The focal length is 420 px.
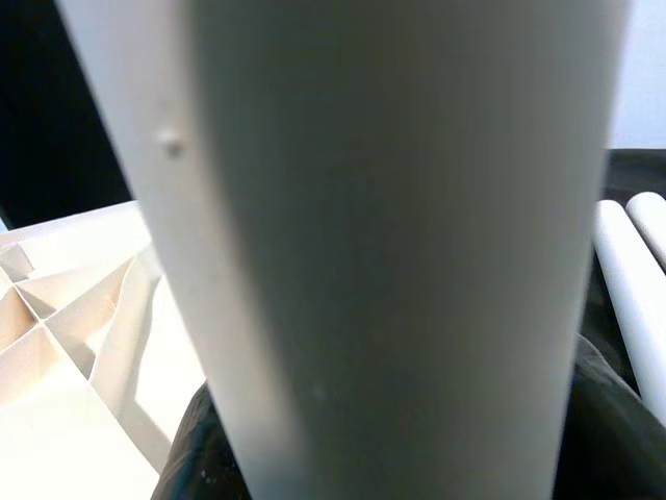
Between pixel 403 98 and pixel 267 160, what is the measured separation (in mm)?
15

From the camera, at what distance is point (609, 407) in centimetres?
6.1

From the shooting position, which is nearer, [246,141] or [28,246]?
[246,141]

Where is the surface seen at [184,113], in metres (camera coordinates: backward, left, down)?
(-0.045, 0.016, -0.014)

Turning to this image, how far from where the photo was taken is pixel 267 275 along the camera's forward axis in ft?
0.158

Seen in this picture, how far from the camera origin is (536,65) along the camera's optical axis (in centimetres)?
4.5

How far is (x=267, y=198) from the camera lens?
0.146 feet

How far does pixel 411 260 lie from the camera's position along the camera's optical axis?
4.7 cm

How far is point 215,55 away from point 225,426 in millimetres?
52

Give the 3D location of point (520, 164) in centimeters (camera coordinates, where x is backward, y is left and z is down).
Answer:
(-4.8, -2.1, -0.9)

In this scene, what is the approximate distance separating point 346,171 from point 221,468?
0.157 ft

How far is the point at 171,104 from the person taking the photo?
0.151 ft

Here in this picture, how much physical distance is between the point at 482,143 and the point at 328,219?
0.060 feet

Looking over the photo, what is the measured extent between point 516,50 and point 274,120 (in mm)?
26

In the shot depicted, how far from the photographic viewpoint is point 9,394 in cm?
21.3

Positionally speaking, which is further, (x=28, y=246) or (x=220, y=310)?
(x=28, y=246)

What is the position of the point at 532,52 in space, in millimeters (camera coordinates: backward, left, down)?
(-44, -21, -20)

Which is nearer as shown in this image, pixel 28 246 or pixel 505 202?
pixel 505 202

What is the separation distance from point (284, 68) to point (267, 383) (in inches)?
1.54

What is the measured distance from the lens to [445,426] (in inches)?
2.23

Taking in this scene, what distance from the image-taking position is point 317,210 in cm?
4.4
